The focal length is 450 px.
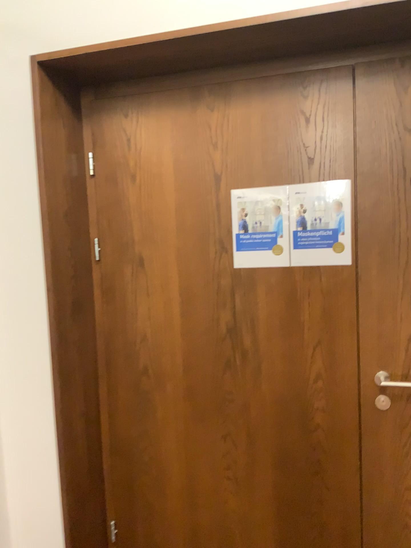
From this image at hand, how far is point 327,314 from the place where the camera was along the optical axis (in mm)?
1656

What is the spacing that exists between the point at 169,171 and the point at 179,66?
0.38 m

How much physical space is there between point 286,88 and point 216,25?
36cm

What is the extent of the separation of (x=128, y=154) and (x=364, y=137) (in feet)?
2.92

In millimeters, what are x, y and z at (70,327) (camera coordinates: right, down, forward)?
(-523, 232, 1772)

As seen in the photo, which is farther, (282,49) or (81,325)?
(81,325)

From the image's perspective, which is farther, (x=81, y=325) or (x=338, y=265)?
(x=81, y=325)

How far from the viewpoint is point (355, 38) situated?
149 cm

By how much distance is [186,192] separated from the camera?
1.75 metres

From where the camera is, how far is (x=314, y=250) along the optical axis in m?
1.65

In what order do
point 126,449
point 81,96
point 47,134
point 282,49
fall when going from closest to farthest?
point 282,49
point 47,134
point 81,96
point 126,449

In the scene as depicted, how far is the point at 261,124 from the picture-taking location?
166 centimetres

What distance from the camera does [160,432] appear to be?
1.88 meters

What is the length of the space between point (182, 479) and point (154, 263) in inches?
35.5

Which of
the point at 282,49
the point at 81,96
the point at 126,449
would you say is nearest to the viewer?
the point at 282,49

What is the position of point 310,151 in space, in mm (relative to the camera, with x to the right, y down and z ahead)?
(379, -416, 1628)

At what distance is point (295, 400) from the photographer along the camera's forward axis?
1.72 meters

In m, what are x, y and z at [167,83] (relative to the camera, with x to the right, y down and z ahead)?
(-0.15, -0.72, 1.77)

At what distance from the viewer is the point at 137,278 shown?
6.04ft

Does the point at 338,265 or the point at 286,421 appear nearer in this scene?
the point at 338,265

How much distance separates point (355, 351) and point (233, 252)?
572mm

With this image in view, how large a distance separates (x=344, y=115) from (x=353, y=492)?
1381mm

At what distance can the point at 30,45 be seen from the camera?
5.28 ft
